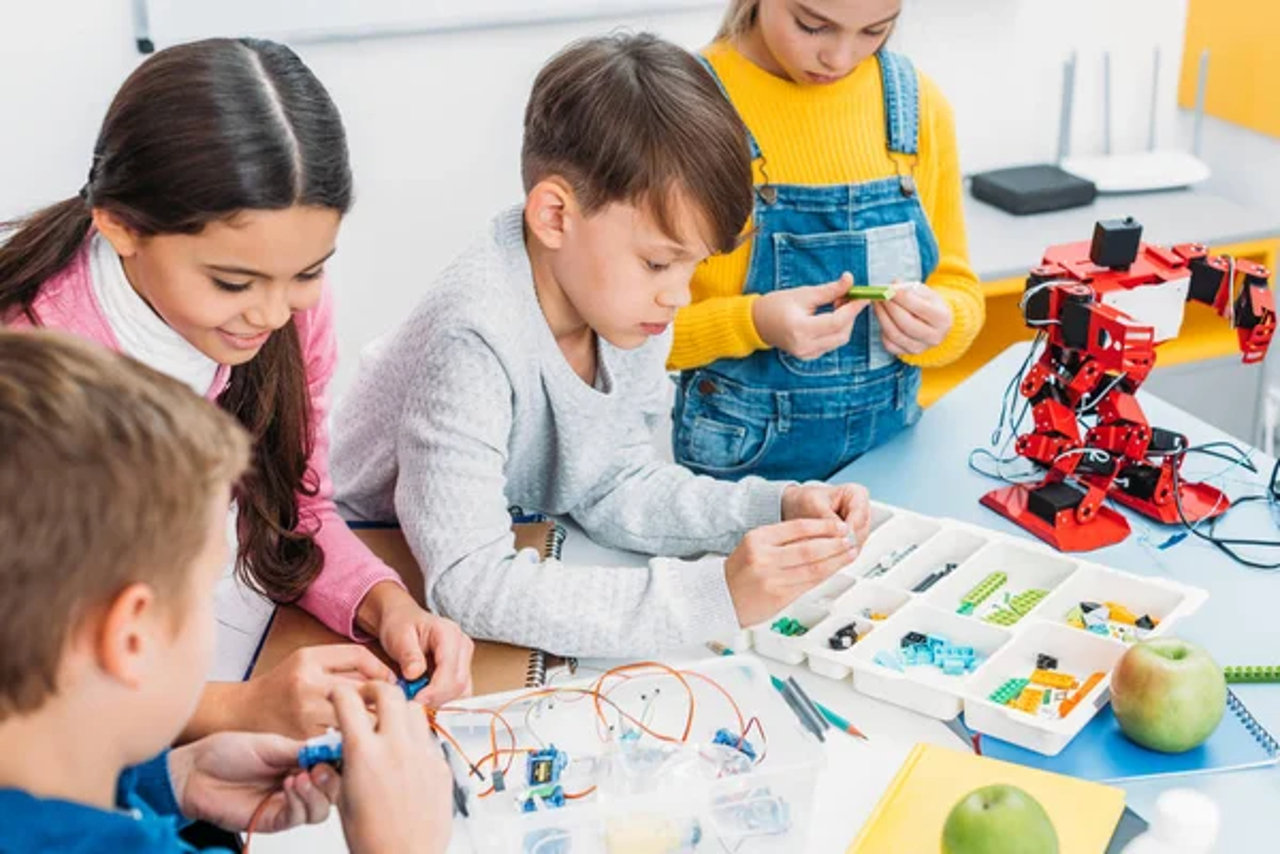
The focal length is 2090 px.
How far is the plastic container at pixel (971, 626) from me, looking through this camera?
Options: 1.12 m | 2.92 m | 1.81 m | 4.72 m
1.81 m
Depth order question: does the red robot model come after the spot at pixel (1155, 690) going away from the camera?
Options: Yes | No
Yes
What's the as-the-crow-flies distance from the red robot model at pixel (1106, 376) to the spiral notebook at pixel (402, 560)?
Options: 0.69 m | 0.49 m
0.69 m
